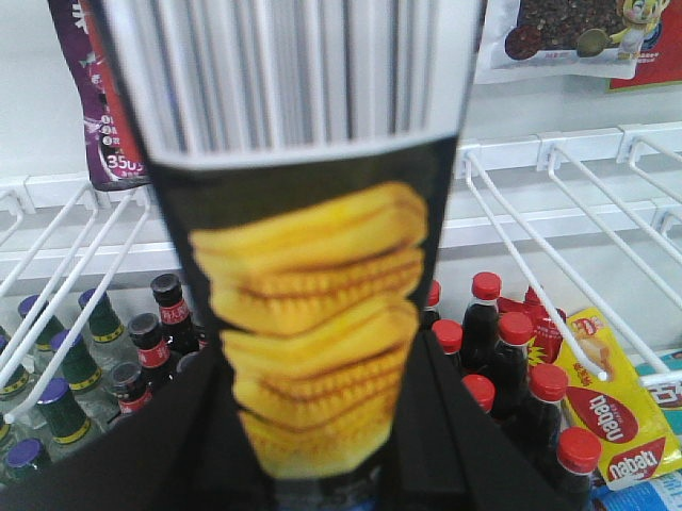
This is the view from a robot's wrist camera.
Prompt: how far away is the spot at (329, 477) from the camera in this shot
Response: It's 8 cm away.

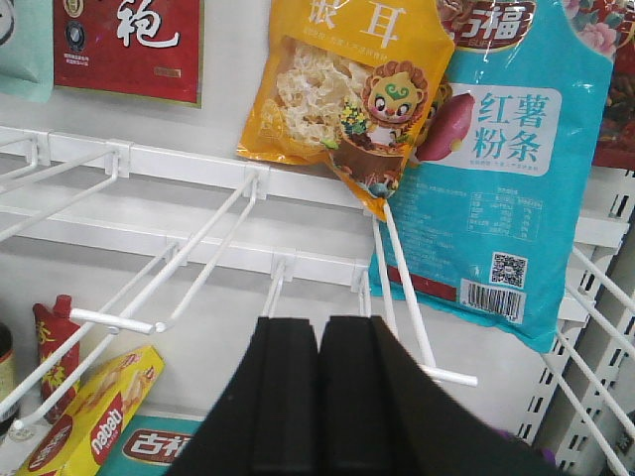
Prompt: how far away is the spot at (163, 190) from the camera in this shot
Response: It's 56 cm away.

